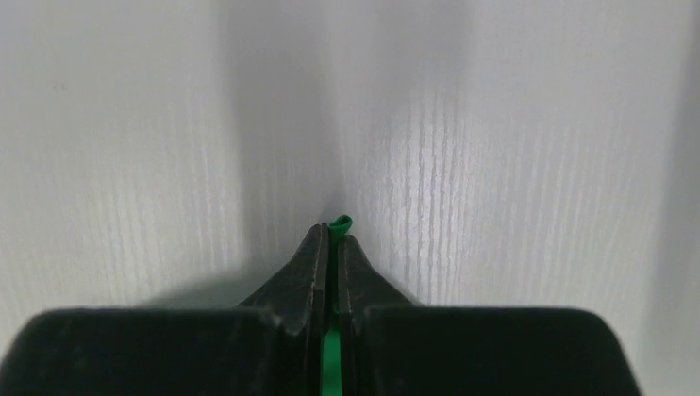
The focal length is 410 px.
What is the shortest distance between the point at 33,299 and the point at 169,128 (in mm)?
89

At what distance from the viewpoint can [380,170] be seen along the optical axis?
0.487 feet

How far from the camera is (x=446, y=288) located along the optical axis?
16.6 cm

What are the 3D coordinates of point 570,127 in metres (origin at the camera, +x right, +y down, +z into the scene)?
(0.080, -0.026, 0.148)

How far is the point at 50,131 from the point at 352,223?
0.110 m

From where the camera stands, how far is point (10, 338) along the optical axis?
159 millimetres

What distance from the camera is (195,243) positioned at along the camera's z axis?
6.01 inches

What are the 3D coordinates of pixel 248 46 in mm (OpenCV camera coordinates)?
(-33, -50, 132)

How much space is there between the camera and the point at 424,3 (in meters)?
0.132

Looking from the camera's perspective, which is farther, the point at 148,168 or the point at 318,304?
the point at 148,168

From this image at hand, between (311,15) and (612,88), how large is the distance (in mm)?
108

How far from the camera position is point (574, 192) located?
0.513ft

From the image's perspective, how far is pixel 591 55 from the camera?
0.462 ft

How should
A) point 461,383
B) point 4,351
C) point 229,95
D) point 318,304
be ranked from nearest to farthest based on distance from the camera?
point 461,383 < point 318,304 < point 229,95 < point 4,351

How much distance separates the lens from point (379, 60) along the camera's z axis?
0.137m

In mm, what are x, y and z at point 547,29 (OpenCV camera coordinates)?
(66, -57, 137)

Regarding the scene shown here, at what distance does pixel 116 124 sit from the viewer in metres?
0.137

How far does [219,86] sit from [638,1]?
0.143 meters

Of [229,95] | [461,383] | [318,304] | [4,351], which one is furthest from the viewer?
[4,351]

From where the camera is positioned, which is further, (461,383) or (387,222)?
(387,222)

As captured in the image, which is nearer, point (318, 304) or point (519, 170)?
point (318, 304)

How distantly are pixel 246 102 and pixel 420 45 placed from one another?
0.061m

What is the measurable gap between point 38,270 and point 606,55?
221 mm
